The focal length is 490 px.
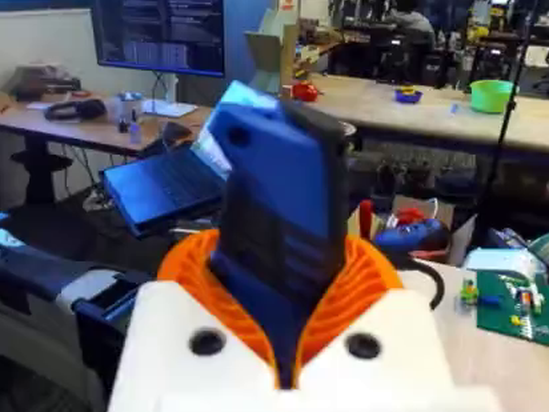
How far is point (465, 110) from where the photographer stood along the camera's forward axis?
2.33 m

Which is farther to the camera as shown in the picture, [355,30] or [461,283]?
[355,30]

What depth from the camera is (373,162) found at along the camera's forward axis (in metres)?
2.92

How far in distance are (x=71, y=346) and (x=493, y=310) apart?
23.52 inches

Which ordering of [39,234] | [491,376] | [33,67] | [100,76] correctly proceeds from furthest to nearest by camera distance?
1. [100,76]
2. [33,67]
3. [39,234]
4. [491,376]

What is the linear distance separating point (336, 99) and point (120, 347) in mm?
2173

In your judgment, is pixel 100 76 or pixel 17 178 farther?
pixel 100 76

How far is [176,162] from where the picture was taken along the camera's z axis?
122.5 cm

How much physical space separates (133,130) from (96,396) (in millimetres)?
1421

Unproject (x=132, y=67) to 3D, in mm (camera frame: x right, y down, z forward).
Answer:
(-587, -574, 2010)

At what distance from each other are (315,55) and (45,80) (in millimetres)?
1699

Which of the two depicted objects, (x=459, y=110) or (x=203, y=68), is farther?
(x=459, y=110)

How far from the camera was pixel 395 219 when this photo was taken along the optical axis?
3.792 ft

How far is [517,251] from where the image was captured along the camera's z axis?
3.041 feet

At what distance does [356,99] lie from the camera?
7.964 ft

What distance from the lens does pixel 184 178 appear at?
1.15 meters

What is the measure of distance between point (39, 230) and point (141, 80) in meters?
1.54

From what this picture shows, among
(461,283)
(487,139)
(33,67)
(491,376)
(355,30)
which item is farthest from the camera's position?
(355,30)

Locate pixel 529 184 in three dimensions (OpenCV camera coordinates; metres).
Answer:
(1.237, -0.104, 2.376)

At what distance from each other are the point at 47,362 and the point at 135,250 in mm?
2042

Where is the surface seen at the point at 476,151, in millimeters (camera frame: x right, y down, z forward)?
(818, -222, 1985)

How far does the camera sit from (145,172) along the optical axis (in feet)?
3.83

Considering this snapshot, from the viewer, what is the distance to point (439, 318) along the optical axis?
711 mm
